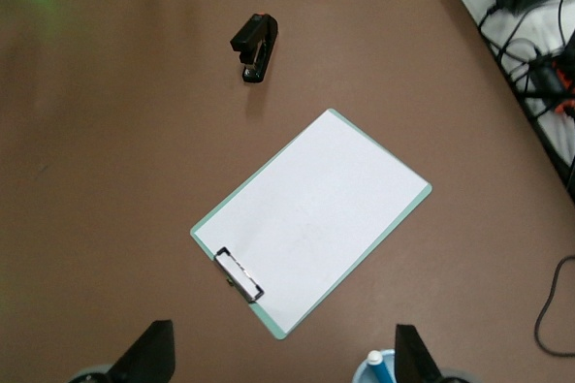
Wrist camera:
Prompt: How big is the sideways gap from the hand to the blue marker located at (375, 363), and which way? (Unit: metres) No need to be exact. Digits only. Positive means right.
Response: 0.07

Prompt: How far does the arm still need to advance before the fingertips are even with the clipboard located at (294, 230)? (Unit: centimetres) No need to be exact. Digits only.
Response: 39

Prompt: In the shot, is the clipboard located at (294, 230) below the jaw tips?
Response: no

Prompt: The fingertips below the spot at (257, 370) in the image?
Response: no

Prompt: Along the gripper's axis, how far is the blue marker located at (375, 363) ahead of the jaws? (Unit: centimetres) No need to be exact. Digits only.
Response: 19

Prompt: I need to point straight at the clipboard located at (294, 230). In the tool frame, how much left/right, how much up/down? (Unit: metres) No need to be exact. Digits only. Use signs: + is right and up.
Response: [-0.01, -0.04]

